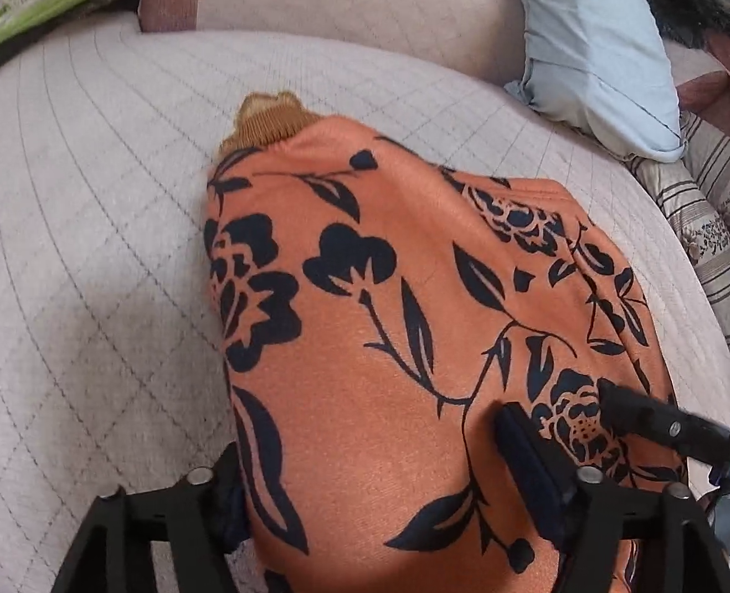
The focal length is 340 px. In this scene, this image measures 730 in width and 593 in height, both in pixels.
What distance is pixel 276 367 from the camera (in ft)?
0.265

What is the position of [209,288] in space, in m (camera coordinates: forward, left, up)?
(0.143, 0.070, 0.005)

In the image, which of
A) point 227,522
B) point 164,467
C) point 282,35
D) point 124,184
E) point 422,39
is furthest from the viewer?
point 422,39

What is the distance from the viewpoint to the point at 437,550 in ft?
0.219

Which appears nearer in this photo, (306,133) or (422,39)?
(306,133)

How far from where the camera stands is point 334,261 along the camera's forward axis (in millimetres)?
98

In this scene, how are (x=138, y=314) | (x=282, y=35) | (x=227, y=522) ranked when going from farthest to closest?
1. (x=282, y=35)
2. (x=138, y=314)
3. (x=227, y=522)

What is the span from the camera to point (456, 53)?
369mm

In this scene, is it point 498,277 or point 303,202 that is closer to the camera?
point 303,202

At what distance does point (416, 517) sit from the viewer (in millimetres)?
69

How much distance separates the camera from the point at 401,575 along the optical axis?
0.061m

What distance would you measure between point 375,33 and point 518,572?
1.626ft

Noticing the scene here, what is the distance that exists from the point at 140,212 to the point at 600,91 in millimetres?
443

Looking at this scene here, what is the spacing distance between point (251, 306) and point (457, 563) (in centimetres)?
8.9

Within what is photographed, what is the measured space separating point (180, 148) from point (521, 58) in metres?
0.461

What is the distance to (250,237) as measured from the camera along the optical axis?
0.102 m

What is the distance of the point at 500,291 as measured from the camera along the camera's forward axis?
0.420 feet

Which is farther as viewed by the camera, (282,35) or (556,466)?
(282,35)

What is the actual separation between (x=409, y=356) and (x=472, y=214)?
0.081 meters

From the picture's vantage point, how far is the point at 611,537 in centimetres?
4.2

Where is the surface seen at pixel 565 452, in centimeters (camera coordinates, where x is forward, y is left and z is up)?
(7.3, -5.4, -4.2)

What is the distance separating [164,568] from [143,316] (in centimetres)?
10.7

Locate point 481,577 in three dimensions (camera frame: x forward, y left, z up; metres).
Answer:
(0.065, -0.030, -0.076)
